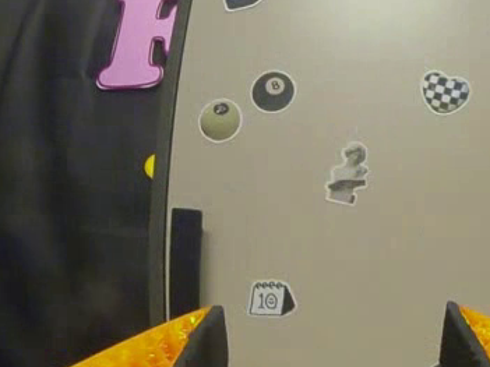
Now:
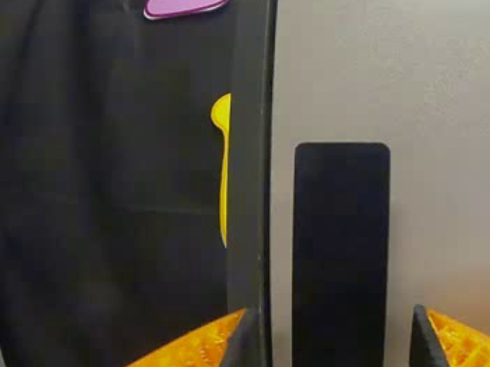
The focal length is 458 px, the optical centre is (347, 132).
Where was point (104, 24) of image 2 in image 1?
[65, 87]
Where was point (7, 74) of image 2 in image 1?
out of view
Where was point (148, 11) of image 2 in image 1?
[100, 82]
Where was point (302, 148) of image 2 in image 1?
[174, 208]
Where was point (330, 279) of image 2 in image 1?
[182, 259]
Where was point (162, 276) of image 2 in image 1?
[103, 283]
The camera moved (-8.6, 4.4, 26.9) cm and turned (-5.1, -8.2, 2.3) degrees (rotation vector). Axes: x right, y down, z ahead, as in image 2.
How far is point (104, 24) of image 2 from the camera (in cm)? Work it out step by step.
In image 1: (65, 87)
Lens distortion: too large to triangulate
Depth by eye ≈ 81.7 cm
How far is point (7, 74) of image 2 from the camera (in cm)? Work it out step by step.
In image 1: out of view, so can't triangulate
Depth by eye ≈ 74.6 cm
